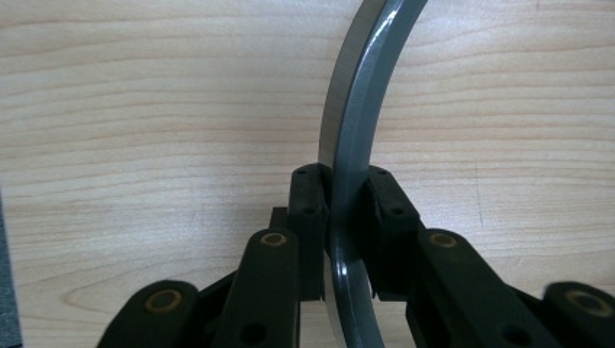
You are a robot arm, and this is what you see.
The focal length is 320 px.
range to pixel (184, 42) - 0.13 meters
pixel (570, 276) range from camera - 0.18 meters
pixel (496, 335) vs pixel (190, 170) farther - Pixel (190, 170)
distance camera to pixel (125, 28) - 0.13 meters
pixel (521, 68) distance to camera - 0.16 meters
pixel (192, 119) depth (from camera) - 0.14 meters
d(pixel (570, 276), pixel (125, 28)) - 0.26 meters
